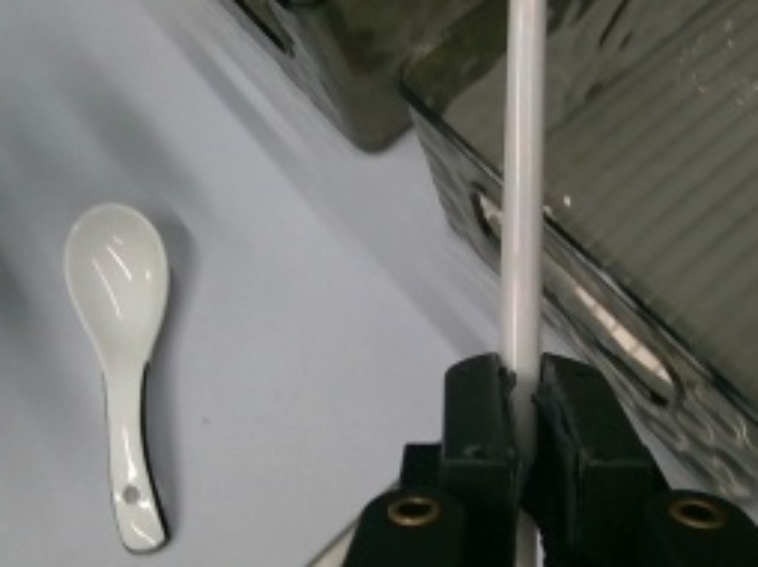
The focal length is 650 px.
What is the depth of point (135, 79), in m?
0.313
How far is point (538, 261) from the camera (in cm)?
11.1
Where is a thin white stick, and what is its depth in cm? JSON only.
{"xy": [526, 37], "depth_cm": 11.4}
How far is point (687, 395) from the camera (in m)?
0.158
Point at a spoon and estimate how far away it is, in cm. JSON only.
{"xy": [111, 258], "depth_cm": 25.6}
